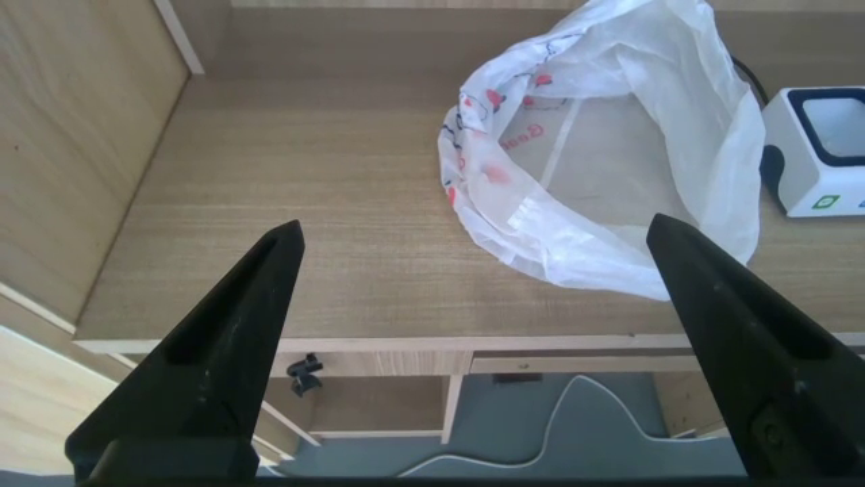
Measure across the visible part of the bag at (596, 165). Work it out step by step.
Actual span: about 25.3 cm
Opposite edges: (468, 229), (750, 90)
Span in the image = sqrt((750 - 468)^2 + (229 - 90)^2) = 314 px
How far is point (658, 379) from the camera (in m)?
1.011
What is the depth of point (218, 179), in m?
0.412
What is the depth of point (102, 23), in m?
0.355
